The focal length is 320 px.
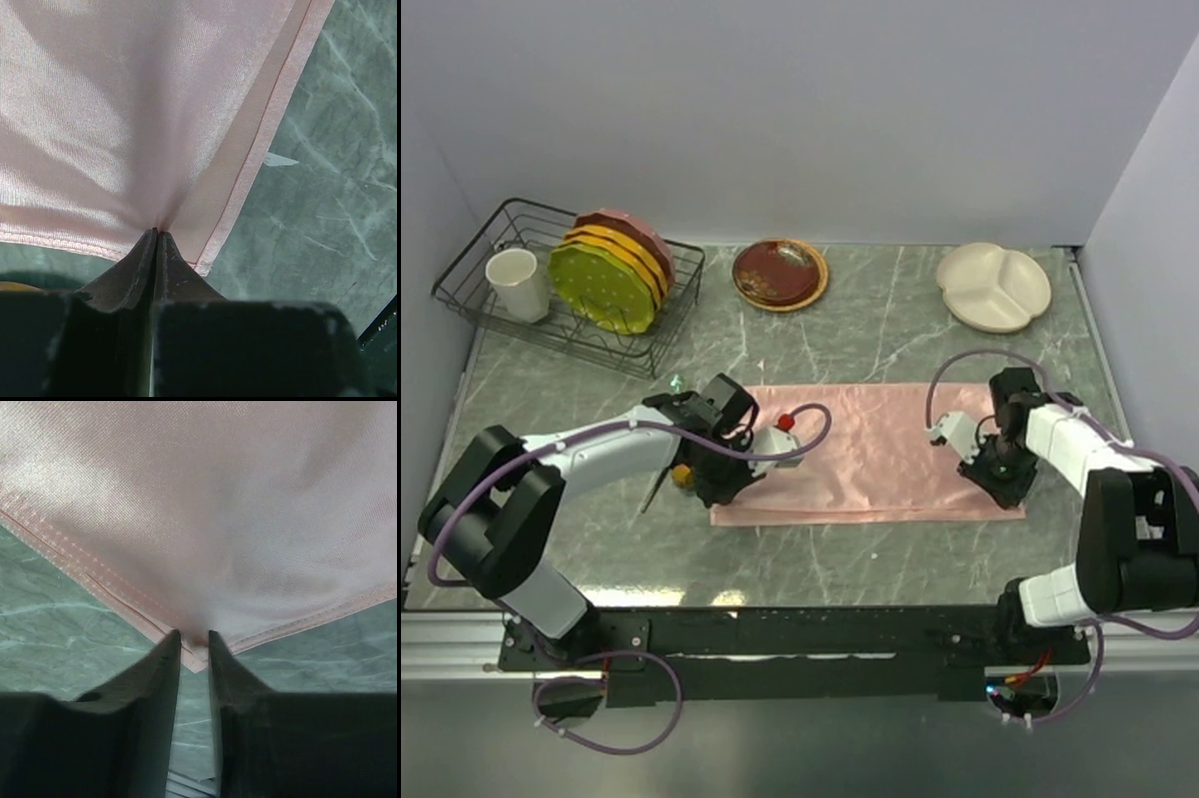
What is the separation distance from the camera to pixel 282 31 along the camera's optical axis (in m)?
0.123

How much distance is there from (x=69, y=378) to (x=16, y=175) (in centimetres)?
12.4

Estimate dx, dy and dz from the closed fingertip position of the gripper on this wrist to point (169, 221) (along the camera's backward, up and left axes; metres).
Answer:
(-0.010, 0.007, -0.004)

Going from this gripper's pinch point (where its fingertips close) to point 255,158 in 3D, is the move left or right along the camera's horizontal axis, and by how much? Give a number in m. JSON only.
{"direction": "right", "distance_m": 0.043}

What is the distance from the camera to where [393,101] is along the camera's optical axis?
144 millimetres

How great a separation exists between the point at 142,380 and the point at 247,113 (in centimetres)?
10.5

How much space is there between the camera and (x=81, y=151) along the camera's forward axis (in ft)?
0.441

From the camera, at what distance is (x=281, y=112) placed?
13.9 cm

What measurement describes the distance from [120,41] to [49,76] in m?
0.030

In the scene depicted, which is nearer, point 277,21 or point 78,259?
point 277,21

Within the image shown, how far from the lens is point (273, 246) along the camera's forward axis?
17.4 cm

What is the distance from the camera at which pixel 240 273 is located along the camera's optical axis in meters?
0.180

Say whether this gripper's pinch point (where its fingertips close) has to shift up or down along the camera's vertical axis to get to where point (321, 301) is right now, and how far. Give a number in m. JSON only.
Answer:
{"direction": "down", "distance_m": 0.043}

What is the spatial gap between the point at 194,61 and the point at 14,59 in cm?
6.7

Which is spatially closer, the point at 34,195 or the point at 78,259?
the point at 34,195

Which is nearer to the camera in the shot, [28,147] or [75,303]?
[75,303]

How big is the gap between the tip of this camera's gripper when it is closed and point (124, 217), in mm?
20

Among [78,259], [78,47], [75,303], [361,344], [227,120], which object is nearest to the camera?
[75,303]

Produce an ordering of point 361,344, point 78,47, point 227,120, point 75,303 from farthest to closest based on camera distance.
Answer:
point 361,344, point 227,120, point 78,47, point 75,303

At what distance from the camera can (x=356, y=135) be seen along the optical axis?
149mm

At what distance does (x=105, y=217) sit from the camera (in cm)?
15.2

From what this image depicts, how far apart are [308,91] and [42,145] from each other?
0.112m

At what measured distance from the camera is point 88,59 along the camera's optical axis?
0.118 metres

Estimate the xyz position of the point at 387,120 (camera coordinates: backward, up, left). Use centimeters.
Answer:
(-14.7, 3.4, -8.2)

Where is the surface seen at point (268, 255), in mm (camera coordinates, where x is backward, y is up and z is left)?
(-176, -30, -37)

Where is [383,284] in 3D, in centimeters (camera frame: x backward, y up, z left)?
(-19.9, -5.1, -10.9)
